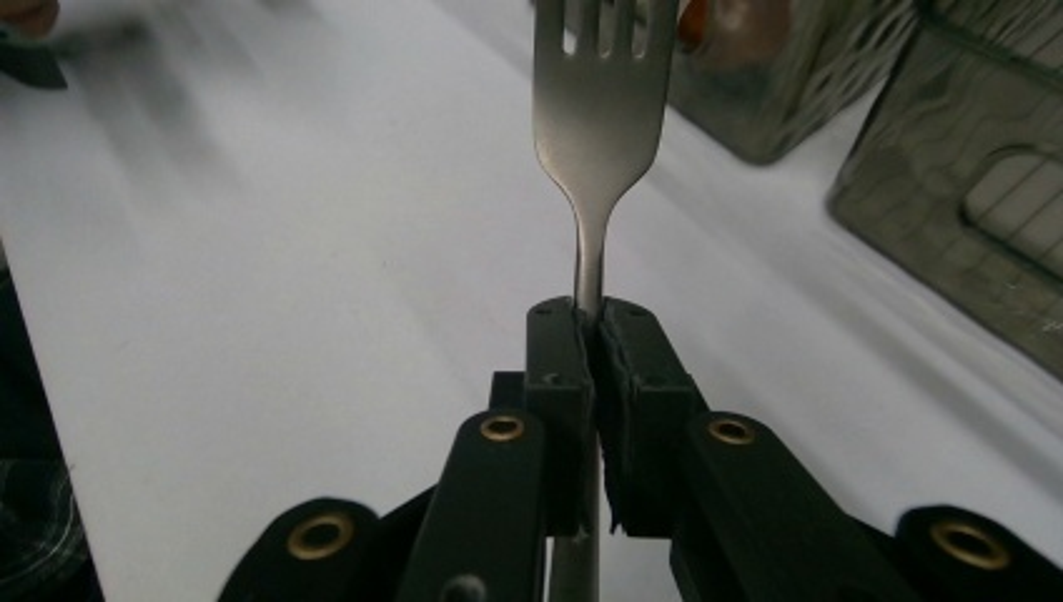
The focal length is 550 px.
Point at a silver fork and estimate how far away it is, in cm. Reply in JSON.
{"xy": [600, 94], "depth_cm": 9.4}
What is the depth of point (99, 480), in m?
0.188
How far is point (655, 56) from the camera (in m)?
0.092
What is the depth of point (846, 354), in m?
0.166
